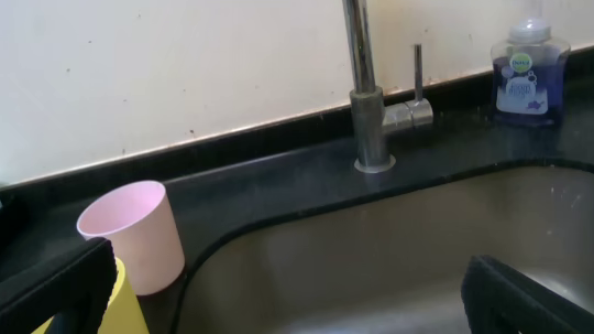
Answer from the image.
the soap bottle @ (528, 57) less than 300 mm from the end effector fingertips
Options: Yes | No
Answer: No
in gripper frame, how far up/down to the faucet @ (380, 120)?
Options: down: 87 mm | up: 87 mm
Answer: down: 87 mm
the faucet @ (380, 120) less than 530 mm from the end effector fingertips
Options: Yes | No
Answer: Yes
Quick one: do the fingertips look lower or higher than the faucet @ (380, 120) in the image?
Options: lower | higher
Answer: lower
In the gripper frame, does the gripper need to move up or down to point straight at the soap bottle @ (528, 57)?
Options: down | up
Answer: down
